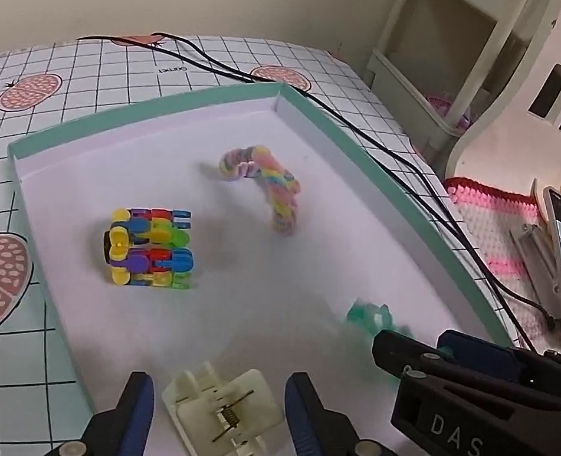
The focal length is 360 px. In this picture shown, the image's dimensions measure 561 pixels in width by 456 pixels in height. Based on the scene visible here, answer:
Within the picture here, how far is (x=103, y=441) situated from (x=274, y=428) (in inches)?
2.57

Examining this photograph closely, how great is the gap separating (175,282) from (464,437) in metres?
0.15

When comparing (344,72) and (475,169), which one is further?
(344,72)

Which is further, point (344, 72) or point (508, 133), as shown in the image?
point (344, 72)

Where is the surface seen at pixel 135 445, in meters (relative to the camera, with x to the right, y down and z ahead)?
(-0.036, 0.056, 0.076)

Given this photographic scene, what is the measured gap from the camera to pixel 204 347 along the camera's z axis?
0.17 m

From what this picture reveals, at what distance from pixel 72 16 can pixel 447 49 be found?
59.0 cm

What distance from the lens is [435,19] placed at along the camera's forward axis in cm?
49.9

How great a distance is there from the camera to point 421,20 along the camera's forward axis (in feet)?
1.63

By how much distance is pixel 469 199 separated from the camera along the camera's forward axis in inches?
13.42

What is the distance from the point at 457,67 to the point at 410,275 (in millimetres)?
546

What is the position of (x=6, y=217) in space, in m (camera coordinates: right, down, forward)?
(-0.170, -0.014, 0.182)

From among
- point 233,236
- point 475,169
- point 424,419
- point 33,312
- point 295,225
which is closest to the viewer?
point 424,419

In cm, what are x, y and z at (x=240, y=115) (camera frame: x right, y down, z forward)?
(-3.1, -9.7, 29.9)

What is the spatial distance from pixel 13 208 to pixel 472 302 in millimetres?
311

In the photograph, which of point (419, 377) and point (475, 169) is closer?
point (419, 377)

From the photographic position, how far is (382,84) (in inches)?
20.71

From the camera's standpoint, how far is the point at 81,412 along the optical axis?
131 millimetres

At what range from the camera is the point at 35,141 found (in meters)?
0.19

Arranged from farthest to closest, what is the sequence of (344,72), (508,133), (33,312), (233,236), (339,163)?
(344,72) > (508,133) > (339,163) > (233,236) > (33,312)

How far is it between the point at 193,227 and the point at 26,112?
20.0 centimetres

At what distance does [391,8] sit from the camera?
1.553 feet

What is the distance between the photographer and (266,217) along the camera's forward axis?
0.767 ft
